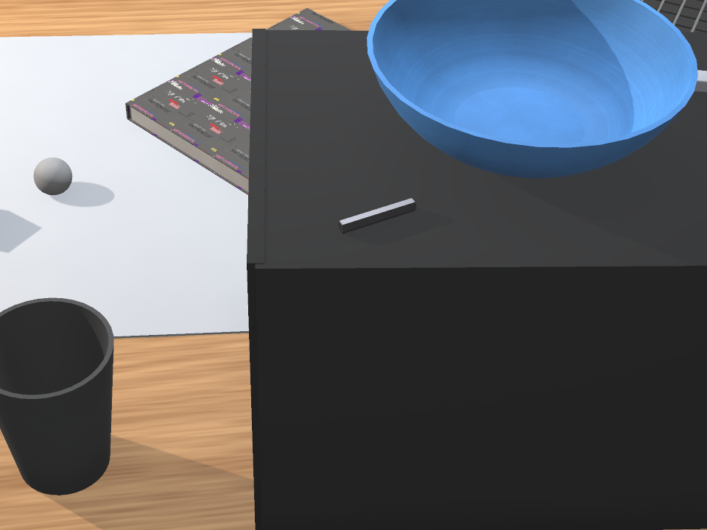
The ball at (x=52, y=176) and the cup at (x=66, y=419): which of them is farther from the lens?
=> the ball
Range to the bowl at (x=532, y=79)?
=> 70.3 cm
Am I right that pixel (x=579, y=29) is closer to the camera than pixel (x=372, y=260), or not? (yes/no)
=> no
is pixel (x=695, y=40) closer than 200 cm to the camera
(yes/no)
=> yes
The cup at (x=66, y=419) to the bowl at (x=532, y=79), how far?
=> 33.2 cm
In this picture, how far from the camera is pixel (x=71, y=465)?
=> 72.8 cm
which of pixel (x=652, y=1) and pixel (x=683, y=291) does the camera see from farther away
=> pixel (x=652, y=1)
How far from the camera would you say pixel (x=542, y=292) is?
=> 60.2 cm
